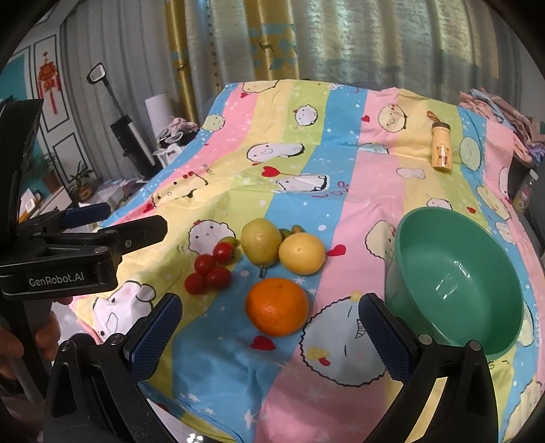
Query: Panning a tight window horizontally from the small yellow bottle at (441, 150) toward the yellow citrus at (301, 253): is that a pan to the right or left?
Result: Left.
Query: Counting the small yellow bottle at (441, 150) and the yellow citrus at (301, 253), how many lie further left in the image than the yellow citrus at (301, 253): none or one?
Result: None.
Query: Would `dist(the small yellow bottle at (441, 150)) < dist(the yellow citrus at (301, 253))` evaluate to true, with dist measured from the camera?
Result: No.
